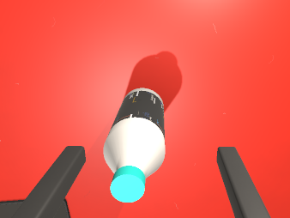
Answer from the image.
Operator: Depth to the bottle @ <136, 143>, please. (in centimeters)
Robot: Roughly 25.0 centimeters from the viewpoint.
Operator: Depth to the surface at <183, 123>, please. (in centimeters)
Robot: Roughly 41.1 centimeters from the viewpoint.
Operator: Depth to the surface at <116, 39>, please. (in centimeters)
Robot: Roughly 36.7 centimeters from the viewpoint.
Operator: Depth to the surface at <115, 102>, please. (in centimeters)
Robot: Roughly 40.4 centimeters from the viewpoint.
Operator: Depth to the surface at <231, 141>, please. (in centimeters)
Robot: Roughly 41.7 centimeters from the viewpoint.
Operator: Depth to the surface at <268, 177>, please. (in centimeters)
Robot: Roughly 43.9 centimeters from the viewpoint.
